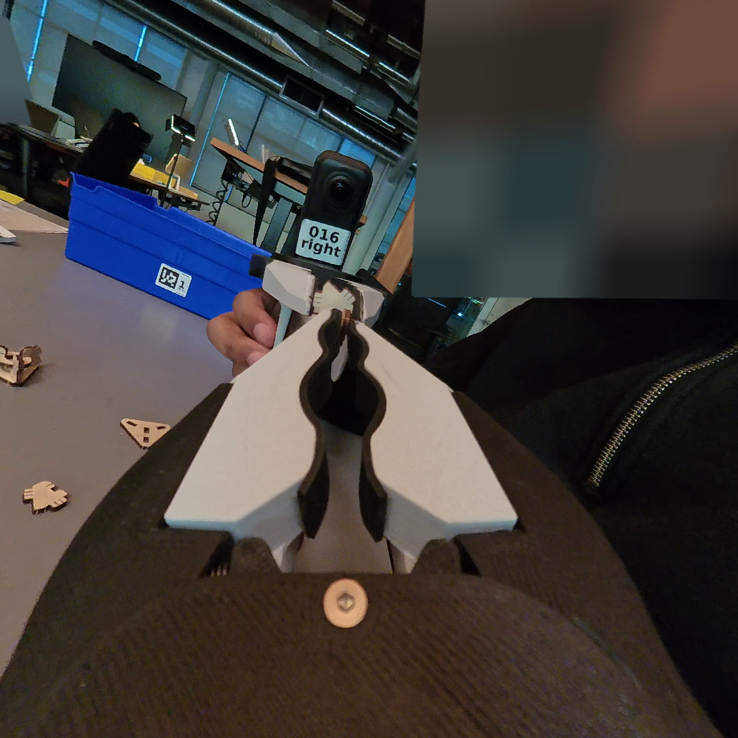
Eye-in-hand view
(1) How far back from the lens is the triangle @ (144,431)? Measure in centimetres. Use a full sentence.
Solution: Relative to the camera, the triangle @ (144,431) sits at a depth of 23.3 centimeters.
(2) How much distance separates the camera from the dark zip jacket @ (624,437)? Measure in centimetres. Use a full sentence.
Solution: Looking through the camera, the dark zip jacket @ (624,437) is about 20.7 centimeters away.
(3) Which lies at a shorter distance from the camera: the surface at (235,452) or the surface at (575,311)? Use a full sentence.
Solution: Looking at the surface at (235,452) and the surface at (575,311), what sits nearer the lens is the surface at (235,452).
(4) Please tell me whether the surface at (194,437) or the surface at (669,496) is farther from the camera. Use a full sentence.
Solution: Depth comparison of the surface at (194,437) and the surface at (669,496): the farther is the surface at (669,496).
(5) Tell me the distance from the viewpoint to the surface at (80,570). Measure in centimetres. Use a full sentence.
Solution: The surface at (80,570) is at a depth of 5.7 centimeters.
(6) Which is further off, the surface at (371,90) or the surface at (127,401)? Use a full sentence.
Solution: Between the surface at (127,401) and the surface at (371,90), the one that lies farther from the camera is the surface at (371,90).
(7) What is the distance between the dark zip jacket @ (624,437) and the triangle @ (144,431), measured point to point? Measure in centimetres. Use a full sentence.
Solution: Going straight from the dark zip jacket @ (624,437) to the triangle @ (144,431) covers 28.5 centimeters.
